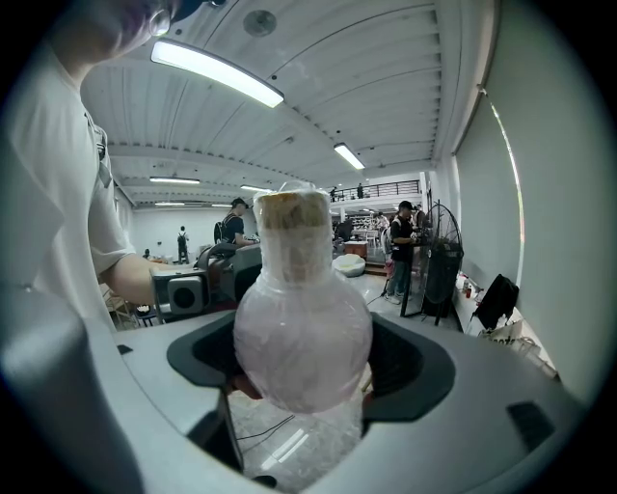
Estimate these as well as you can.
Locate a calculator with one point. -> There isn't a calculator in this view.
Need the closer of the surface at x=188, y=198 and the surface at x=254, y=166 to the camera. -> The nearer one is the surface at x=254, y=166.
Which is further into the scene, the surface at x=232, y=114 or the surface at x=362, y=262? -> The surface at x=362, y=262, it's more distant.
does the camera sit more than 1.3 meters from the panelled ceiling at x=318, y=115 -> yes
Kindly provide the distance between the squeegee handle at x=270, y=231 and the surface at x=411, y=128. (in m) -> I don't see the squeegee handle anywhere in the frame.
